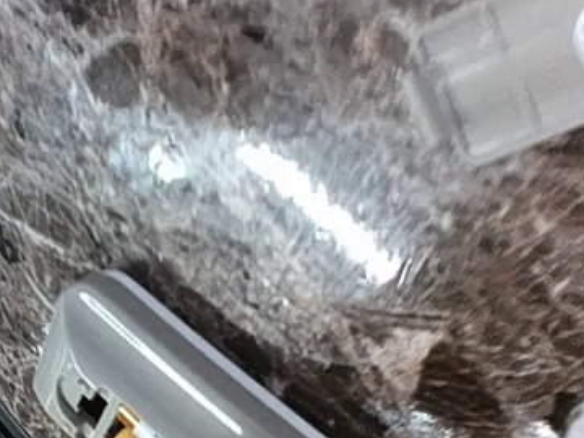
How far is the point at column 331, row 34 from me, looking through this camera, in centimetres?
approx. 9.5 centimetres
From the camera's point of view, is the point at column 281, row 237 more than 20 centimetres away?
no
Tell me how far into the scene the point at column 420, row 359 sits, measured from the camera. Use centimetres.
approx. 10.3 centimetres
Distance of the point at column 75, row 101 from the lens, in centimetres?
approx. 12.2 centimetres
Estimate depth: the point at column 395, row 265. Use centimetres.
approx. 10.0 centimetres
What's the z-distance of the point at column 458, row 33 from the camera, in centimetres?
approx. 8.5 centimetres
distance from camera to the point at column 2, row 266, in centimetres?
approx. 15.0 centimetres
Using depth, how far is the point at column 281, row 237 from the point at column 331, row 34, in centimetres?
approx. 4.0 centimetres
